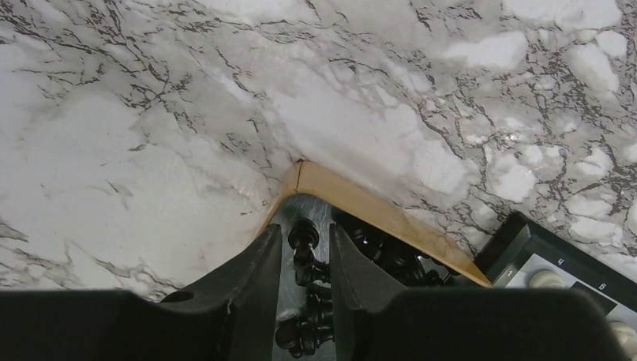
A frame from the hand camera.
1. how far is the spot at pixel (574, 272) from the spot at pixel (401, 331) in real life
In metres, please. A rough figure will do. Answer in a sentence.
In the real scene, the spot at pixel (401, 331) and the spot at pixel (574, 272) are separated by 0.21 m, point to point.
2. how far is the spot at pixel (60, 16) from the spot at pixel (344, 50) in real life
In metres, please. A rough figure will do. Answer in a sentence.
In the real scene, the spot at pixel (344, 50) and the spot at pixel (60, 16) are separated by 0.14 m, point to point.
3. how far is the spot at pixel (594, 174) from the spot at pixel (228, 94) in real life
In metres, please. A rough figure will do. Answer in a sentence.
In the real scene, the spot at pixel (228, 94) and the spot at pixel (594, 174) are separated by 0.20 m, point to point.
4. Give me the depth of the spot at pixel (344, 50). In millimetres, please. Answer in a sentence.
In this image, the depth of the spot at pixel (344, 50) is roughly 170 mm.
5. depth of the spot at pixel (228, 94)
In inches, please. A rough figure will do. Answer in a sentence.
The estimated depth of the spot at pixel (228, 94) from the camera is 7 in.
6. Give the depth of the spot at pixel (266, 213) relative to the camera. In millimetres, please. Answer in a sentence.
The camera is separated from the spot at pixel (266, 213) by 193 mm.
